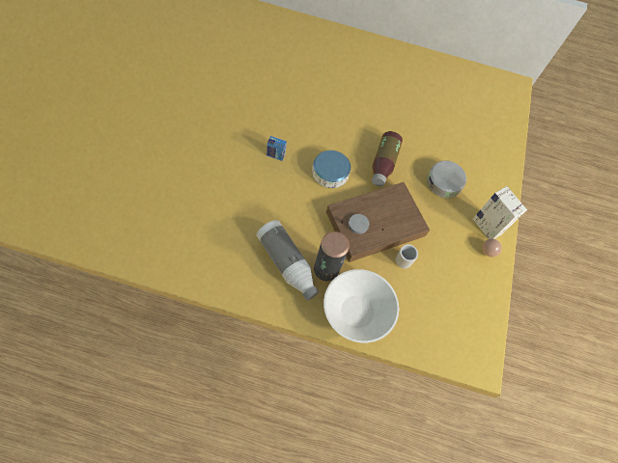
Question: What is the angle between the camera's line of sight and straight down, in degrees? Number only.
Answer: 26

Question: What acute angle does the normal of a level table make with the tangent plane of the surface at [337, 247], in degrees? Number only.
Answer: 90

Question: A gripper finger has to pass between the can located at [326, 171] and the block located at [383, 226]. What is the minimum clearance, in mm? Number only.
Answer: 48

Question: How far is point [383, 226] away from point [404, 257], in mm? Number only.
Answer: 80

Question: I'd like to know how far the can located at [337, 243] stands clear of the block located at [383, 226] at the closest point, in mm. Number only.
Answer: 25

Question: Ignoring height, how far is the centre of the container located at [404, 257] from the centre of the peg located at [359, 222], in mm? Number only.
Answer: 120

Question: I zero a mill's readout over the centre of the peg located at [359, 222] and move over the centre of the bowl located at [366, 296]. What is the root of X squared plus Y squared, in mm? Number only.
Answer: 182

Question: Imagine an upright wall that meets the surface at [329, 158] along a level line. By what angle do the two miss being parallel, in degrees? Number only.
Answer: 90

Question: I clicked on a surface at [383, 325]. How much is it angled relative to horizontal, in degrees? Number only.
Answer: 50

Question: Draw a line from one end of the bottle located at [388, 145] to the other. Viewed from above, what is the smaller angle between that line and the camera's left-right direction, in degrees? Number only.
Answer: 71

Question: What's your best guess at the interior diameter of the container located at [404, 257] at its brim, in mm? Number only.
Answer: 32

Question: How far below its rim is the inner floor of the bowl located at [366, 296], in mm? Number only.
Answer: 44

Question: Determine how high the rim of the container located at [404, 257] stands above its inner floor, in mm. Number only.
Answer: 41

